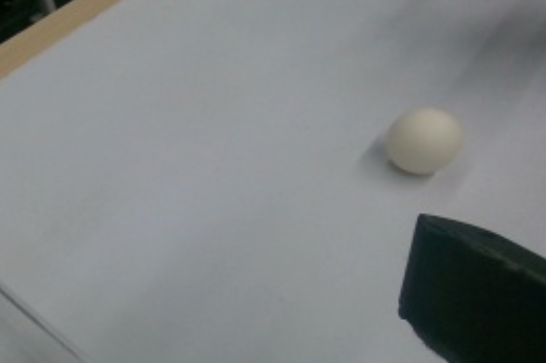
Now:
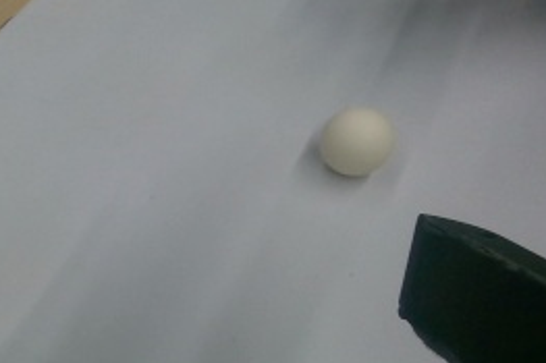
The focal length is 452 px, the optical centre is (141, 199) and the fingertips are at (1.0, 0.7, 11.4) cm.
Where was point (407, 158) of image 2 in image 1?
[475, 160]
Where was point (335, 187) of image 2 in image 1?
[396, 183]
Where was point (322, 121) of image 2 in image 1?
[391, 120]
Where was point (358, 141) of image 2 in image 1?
[424, 141]
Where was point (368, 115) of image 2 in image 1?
[440, 113]
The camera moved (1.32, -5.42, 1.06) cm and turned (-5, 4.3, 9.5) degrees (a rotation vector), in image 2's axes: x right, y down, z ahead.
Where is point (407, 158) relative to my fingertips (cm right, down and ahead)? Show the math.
In image 1: (475, 160)
Lens distortion: small
With the camera's turn undone = (475, 160) rotated by (5, -4.3, -9.5) degrees = (417, 73)
Parallax in y = 73 - 158 = -85 px
Pixels from centre = 73 - 199 = -126 px
Depth = (focal length * move down - pixels from centre * move ahead) / parallax = (452 * (-5.42) - (-126) * 1.06) / (-85) = (-2449.84 - (-133.56)) / (-85) = -2316.28 / (-85) = 27.3 cm
Right of the camera = (x - centre x) * depth / focal length = (407 - 141) * 27.3 / 452 = 16.1 cm
Down from the camera = (y - centre y) * depth / focal length = (158 - 199) * 27.3 / 452 = -2.5 cm
From the fingertips = (right, down, depth) - fingertips = (16.1, -2.5, 27.3) - (1.0, 0.7, 11.4) = (15.1, -3.2, 15.9) cm
Is that point where the fingertips would close? no
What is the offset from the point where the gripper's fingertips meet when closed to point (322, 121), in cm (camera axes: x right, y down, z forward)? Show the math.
In image 1: (391, 120)
Lens distortion: small
With the camera's turn undone = (391, 120) rotated by (5, -4.3, -9.5) degrees = (334, 45)
Parallax in y = 45 - 121 = -76 px
Pixels from centre = 45 - 199 = -154 px
Depth = (focal length * move down - pixels from centre * move ahead) / parallax = (452 * (-5.42) - (-154) * 1.06) / (-76) = (-2449.84 - (-163.24)) / (-76) = -2286.6 / (-76) = 30.1 cm
Right of the camera = (x - centre x) * depth / focal length = (322 - 141) * 30.1 / 452 = 12.1 cm
Down from the camera = (y - centre y) * depth / focal length = (121 - 199) * 30.1 / 452 = -5.2 cm
From the fingertips = (right, down, depth) - fingertips = (12.1, -5.2, 30.1) - (1.0, 0.7, 11.4) = (11.1, -5.9, 18.7) cm
Is that point where the fingertips would close? no
